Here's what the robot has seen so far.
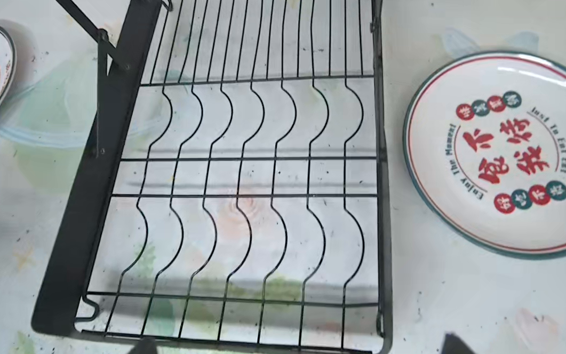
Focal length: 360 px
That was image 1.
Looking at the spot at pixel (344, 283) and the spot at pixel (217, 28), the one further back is the spot at pixel (217, 28).
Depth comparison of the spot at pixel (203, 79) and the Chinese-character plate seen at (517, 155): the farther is the spot at pixel (203, 79).
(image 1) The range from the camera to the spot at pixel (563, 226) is 0.309 m.
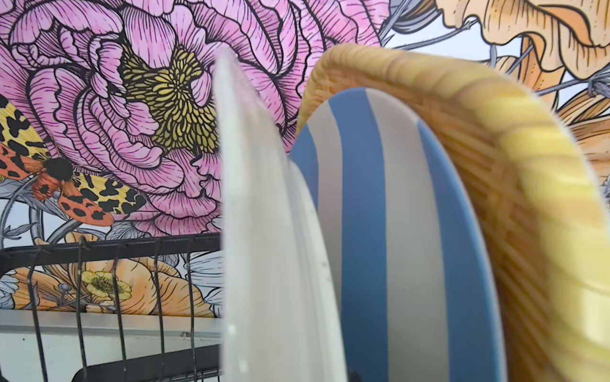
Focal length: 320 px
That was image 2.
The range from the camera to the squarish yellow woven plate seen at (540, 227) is 0.060 m.
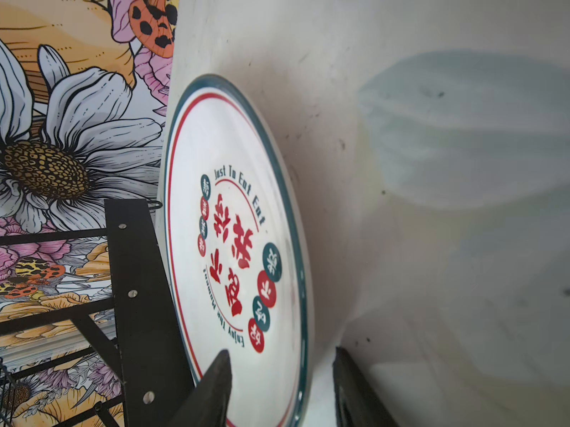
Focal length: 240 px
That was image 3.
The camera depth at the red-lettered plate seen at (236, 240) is 0.149 m.
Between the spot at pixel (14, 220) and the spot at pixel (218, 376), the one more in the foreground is the spot at pixel (218, 376).
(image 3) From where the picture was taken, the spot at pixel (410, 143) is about 0.069 m away.
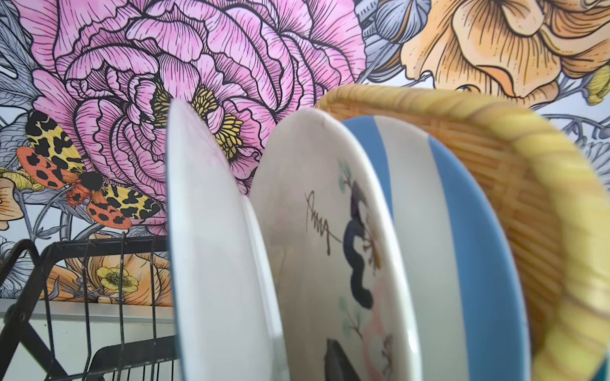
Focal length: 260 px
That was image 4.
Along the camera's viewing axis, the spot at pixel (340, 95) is 0.171 m out.
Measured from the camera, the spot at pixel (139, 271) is 0.387 m away.
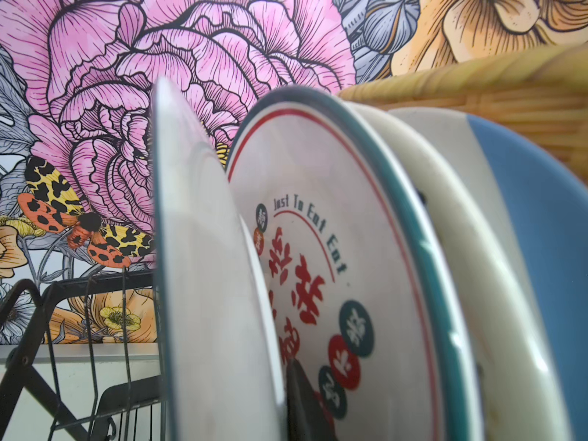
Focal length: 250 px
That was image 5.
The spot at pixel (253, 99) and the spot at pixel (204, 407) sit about 0.250 m from each other.
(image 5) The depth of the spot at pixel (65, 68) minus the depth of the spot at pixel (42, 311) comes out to 0.053 m.
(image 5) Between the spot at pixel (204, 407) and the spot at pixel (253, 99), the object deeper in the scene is the spot at pixel (253, 99).
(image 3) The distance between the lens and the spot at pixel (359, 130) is 0.082 m.
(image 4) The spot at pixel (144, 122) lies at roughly 0.275 m from the camera.
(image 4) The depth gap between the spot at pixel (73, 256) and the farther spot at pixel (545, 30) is 0.089 m.
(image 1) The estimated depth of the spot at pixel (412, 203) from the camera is 0.348 m.
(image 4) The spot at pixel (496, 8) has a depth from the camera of 0.271 m.
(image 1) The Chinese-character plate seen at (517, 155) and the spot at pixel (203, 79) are 0.352 m apart.
